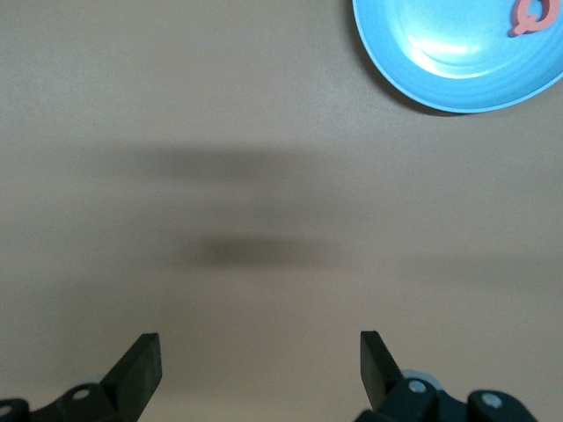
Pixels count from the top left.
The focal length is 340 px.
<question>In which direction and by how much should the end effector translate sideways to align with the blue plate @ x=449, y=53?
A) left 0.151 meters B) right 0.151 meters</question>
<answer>B) right 0.151 meters</answer>
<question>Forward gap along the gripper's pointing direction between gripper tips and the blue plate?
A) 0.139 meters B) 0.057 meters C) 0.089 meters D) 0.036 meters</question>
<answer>A) 0.139 meters</answer>
